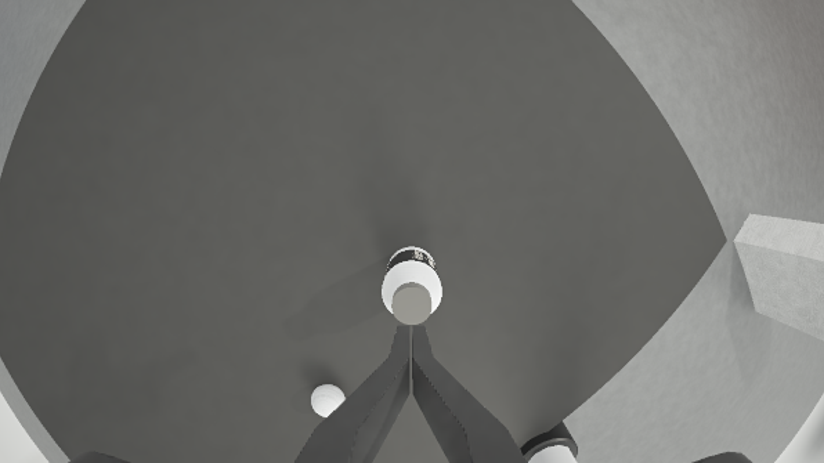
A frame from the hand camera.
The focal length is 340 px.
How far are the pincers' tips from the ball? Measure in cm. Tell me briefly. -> Around 25.8 cm, I'd say.
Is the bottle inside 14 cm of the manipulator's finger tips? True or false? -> True
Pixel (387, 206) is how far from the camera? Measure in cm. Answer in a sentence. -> It's 34.3 cm away.
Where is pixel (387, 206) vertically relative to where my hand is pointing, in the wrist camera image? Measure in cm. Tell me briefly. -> Roughly 4.4 cm up.
